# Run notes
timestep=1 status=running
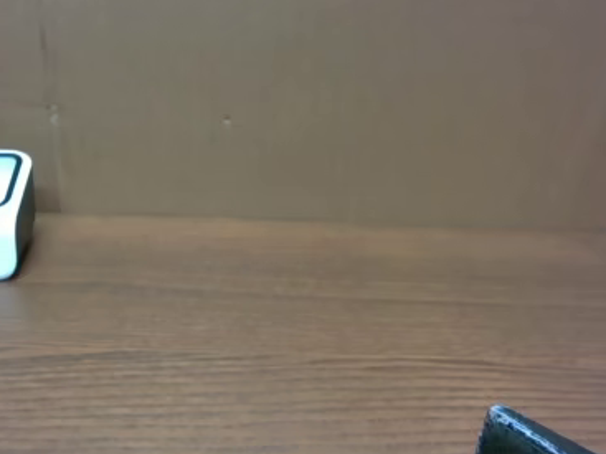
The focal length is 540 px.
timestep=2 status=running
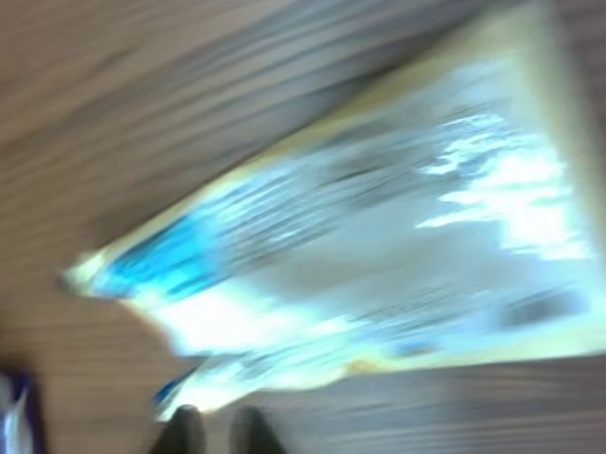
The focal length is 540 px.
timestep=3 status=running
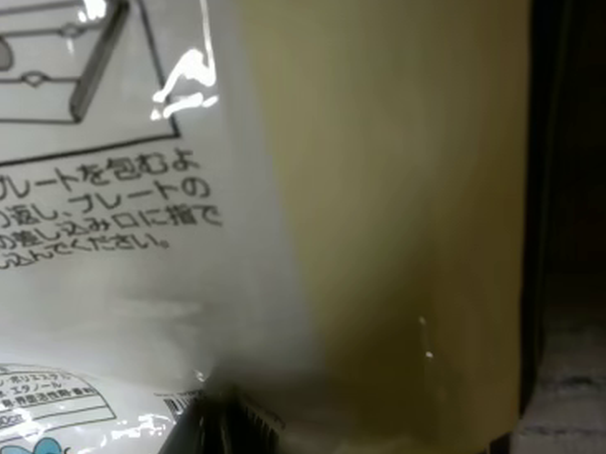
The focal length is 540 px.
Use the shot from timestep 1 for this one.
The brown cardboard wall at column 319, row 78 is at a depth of fifty-nine centimetres.
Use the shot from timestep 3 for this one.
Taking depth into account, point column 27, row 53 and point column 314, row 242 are four centimetres apart.
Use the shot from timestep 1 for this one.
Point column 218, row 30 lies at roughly fifty-five centimetres from the camera.
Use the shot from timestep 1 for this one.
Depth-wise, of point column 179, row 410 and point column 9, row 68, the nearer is point column 179, row 410.
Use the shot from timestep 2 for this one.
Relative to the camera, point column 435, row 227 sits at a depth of twenty-four centimetres.
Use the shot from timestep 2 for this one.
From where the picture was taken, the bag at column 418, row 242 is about twenty-four centimetres away.
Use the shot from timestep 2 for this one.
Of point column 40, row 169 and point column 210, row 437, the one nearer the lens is point column 40, row 169.
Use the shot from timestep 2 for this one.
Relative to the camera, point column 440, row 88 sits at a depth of twenty-two centimetres.
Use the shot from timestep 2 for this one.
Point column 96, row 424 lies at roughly thirty centimetres from the camera.
